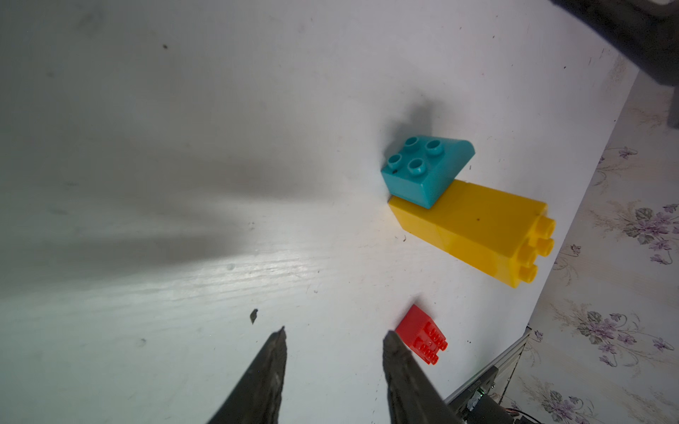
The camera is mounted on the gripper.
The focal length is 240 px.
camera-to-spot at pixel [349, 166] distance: 138 mm
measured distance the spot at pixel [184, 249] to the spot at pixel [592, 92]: 523 mm
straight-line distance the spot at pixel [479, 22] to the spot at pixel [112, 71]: 205 mm
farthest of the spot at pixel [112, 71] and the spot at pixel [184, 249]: the spot at pixel [184, 249]
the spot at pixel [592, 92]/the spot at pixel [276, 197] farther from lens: the spot at pixel [592, 92]
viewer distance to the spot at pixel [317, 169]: 127 mm
